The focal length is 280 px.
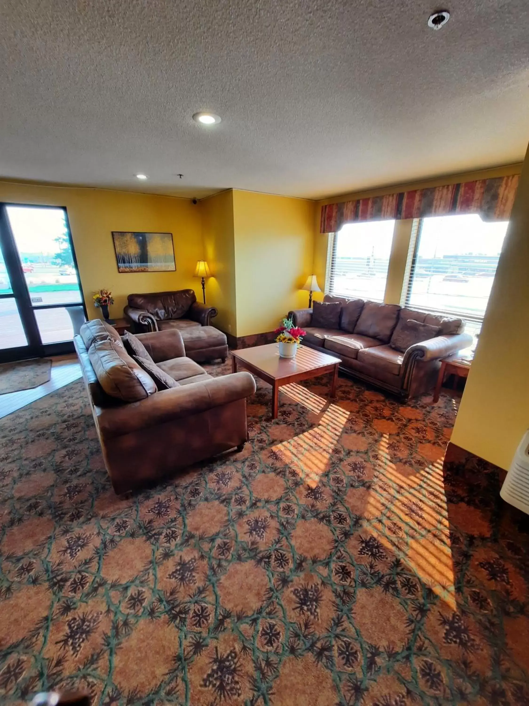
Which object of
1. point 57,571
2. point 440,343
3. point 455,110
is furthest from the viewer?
point 440,343

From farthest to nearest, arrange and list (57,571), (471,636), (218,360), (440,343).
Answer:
(218,360)
(440,343)
(57,571)
(471,636)

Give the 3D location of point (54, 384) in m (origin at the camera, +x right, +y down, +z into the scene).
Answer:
(-2.67, 0.40, 3.58)

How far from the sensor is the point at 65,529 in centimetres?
171

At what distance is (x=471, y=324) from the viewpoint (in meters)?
3.55

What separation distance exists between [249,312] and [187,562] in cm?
382

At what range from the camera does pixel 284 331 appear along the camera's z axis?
3.24m

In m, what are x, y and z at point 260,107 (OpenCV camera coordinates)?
(-0.03, -1.62, 1.86)

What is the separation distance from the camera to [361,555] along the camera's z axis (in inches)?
61.7

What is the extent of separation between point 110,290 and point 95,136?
9.16ft

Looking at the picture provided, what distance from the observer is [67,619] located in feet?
4.24

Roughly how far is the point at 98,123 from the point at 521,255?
2966 millimetres

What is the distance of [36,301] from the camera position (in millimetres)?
4277

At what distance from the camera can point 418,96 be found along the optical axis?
5.57ft

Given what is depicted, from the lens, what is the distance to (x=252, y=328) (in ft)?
16.5

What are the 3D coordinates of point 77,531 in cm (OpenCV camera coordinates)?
(-113, 108, 170)

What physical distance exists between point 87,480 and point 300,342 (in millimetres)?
3026

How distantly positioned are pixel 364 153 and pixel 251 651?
3636 mm

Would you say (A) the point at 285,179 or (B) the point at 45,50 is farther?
(A) the point at 285,179

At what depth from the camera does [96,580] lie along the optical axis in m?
1.44

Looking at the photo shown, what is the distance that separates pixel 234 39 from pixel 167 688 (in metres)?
2.71

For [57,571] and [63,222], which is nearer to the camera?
[57,571]

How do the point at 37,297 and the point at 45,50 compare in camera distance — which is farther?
the point at 37,297
